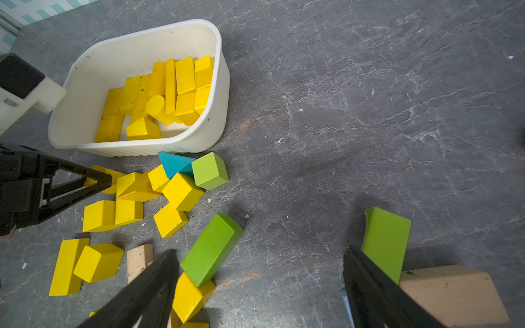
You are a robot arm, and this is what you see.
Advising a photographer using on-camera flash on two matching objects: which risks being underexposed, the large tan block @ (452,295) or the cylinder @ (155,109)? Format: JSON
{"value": "the cylinder"}
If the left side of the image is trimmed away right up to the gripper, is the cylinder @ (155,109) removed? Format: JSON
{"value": "yes"}
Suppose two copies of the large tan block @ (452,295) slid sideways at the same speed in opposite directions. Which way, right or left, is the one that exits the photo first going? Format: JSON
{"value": "right"}
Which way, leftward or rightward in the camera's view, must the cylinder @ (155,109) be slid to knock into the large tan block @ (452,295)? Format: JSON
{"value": "rightward"}
